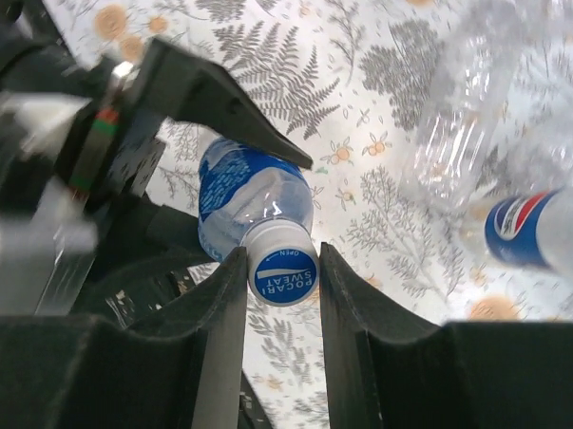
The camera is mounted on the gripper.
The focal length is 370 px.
the Pocari Sweat bottle @ column 256, row 206 depth (from camera) (centimeters)	17
